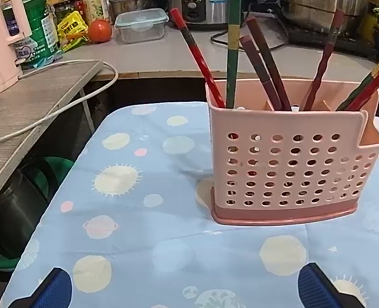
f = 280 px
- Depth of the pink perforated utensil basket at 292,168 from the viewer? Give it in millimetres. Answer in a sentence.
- The distance from the camera to the pink perforated utensil basket at 292,168 is 250 millimetres.
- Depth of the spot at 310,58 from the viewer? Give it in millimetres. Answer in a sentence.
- The distance from the camera to the spot at 310,58 is 621 millimetres.
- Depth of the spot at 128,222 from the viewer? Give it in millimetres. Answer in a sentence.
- The distance from the camera to the spot at 128,222 is 315 millimetres.
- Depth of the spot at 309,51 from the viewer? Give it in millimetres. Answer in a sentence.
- The distance from the camera to the spot at 309,51 is 663 millimetres.
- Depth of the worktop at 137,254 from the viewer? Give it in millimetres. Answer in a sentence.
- The distance from the camera to the worktop at 137,254 is 281 millimetres.
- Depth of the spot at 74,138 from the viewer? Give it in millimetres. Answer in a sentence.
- The distance from the camera to the spot at 74,138 is 670 millimetres.
